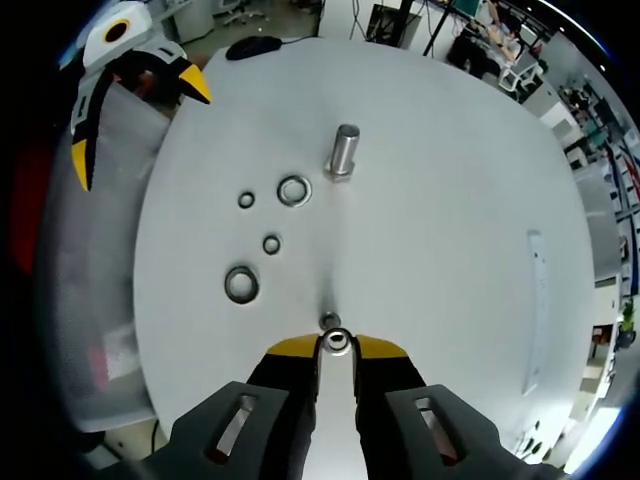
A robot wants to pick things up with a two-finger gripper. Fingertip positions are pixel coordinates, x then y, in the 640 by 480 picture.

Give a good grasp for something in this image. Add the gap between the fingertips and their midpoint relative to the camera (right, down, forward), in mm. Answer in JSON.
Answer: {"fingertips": [[321, 149], [364, 159]], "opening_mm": 40, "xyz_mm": [14, -82, 182]}

